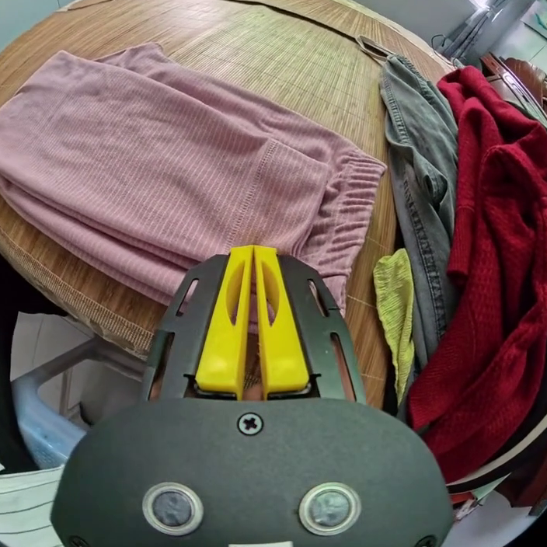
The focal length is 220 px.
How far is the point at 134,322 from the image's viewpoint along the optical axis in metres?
0.169

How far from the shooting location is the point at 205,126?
0.186 meters

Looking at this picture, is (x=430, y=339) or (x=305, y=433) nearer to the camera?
(x=305, y=433)

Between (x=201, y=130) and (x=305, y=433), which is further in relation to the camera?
(x=201, y=130)

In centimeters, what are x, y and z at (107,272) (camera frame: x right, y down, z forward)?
(-15.0, 0.1, 16.2)

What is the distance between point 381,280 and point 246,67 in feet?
1.239

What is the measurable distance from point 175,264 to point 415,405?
0.947ft

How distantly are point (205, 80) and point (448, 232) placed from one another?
354 mm

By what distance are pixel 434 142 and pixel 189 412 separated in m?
0.366

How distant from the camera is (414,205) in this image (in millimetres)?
231

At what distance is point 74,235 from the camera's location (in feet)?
0.483

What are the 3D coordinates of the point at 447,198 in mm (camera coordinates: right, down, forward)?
(204, -82, 196)

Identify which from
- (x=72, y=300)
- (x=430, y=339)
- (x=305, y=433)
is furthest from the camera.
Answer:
(x=430, y=339)

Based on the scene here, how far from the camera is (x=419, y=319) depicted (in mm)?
214

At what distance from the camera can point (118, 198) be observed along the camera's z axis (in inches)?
6.39

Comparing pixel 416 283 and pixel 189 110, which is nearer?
pixel 189 110

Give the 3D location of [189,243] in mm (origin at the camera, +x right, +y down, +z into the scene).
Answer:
(-71, -25, 173)

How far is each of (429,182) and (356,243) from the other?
133mm

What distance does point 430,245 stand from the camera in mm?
213

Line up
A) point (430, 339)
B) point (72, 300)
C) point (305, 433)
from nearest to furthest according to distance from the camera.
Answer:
1. point (305, 433)
2. point (72, 300)
3. point (430, 339)

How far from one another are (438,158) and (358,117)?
0.496 feet

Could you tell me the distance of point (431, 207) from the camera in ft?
0.686

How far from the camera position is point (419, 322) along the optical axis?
0.214 metres
